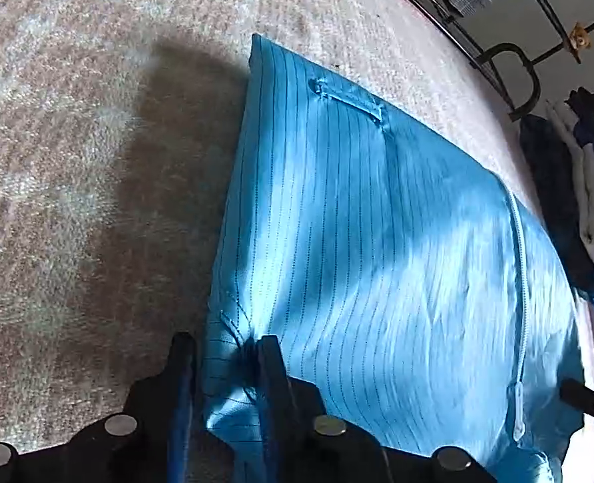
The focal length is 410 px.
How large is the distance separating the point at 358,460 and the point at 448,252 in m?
0.133

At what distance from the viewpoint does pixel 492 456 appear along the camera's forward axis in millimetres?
177

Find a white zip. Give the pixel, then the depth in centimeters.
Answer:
(523, 318), 21.6 centimeters

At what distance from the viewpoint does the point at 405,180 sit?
0.591 feet

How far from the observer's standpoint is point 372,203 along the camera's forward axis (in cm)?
16.3

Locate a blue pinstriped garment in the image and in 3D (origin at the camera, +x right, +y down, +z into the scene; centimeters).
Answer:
(387, 256), at (3.5, 0.6, 15.7)

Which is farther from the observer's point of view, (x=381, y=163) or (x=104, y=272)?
(x=381, y=163)

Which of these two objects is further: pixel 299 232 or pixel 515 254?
pixel 515 254

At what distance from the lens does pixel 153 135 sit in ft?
0.485

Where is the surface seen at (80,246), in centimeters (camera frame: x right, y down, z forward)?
(-6.7, 0.2, 11.5)

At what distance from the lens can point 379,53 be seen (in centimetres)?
31.0

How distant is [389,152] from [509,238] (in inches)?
4.08

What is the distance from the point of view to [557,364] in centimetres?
24.9

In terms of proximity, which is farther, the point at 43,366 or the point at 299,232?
the point at 299,232

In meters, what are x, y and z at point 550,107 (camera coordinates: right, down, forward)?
(0.439, -0.218, 0.572)

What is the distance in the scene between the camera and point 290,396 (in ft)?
0.288

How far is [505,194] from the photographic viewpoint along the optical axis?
0.242 meters

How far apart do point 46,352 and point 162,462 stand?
0.058m

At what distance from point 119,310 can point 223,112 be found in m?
0.100
